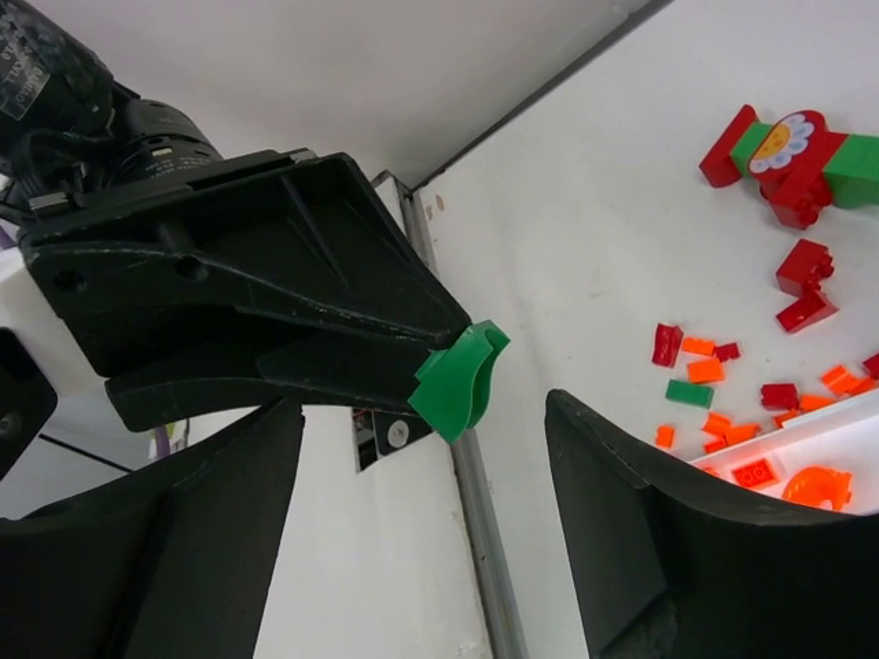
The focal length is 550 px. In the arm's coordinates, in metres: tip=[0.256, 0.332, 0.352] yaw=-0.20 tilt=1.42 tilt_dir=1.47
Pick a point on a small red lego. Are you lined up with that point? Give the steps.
Small red lego: pixel (806, 264)
Spot straight below the gripper: (436, 410)
Error right in the picture ≈ 0.119 m
Error up in the picture ≈ 0.170 m
Picture right, in the arm's axes = (cos(yaw), sin(yaw)) = (cos(-0.20), sin(-0.20)) = (0.980, -0.199)
Picture up, in the arm's axes = (-sin(yaw), cos(yaw)) = (0.199, 0.980)
Move = error right × picture right + error up × picture up = 0.119 × (0.980, -0.199) + 0.170 × (0.199, 0.980) = (0.150, 0.143) m
Target = tip + move = (0.256, 0.332) + (0.150, 0.143) = (0.406, 0.475) m
Distance to move = √(0.150² + 0.143²) = 0.207 m
Lined up (within 0.02 m)? 0.207 ≥ 0.02, so no
